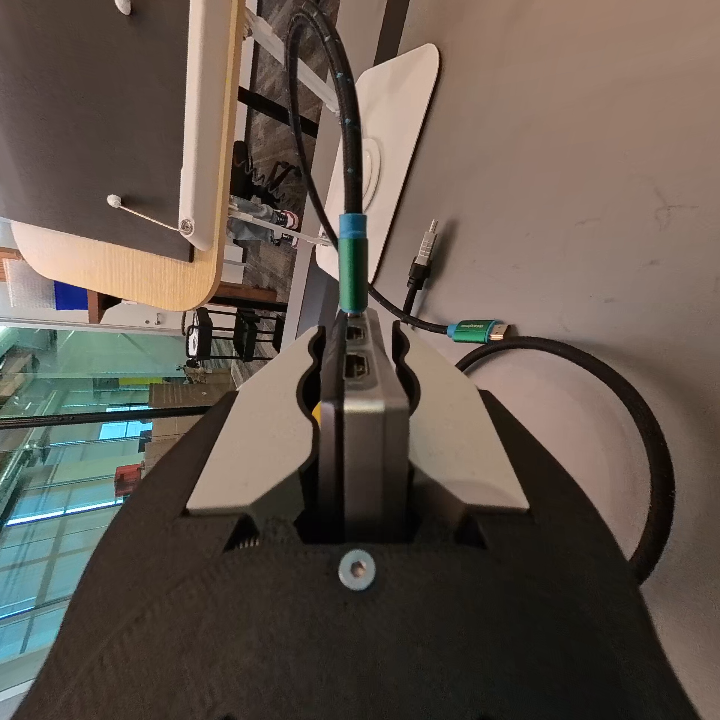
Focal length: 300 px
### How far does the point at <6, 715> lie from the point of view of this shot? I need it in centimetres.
296.2cm

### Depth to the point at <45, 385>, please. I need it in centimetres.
395.6cm

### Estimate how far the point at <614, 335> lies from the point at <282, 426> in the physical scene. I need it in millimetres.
172mm

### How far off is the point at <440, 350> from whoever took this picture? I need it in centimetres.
25.3cm

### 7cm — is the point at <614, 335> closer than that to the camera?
no

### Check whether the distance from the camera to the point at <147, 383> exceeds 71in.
yes

